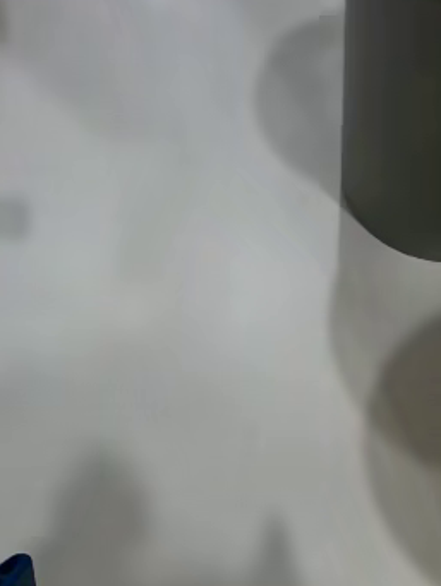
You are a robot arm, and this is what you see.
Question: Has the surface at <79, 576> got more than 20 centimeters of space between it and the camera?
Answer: yes

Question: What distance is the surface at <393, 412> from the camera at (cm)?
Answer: around 44.0 centimeters

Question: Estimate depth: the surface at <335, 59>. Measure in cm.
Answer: around 60.8 centimeters

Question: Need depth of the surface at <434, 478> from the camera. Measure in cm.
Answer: around 41.5 centimeters

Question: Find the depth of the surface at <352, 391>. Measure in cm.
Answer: around 44.9 centimeters

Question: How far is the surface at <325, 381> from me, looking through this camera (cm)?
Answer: around 45.4 centimeters

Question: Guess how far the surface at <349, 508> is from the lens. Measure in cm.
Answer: around 40.9 centimeters

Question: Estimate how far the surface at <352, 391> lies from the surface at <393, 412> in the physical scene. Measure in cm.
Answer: around 3.1 centimeters

